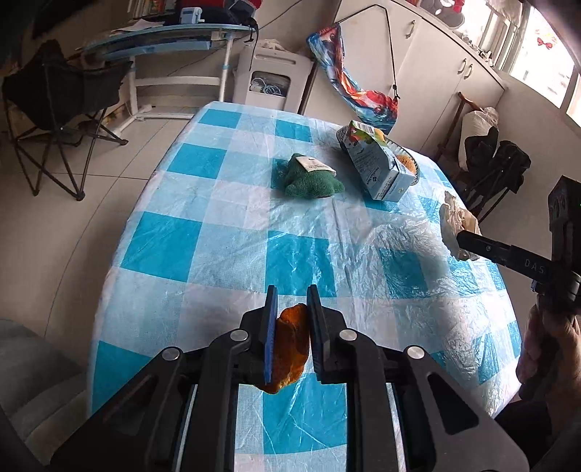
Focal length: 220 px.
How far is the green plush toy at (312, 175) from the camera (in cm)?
22.0
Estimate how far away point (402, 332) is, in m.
0.156
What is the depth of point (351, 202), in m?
0.239
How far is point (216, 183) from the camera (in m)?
0.204
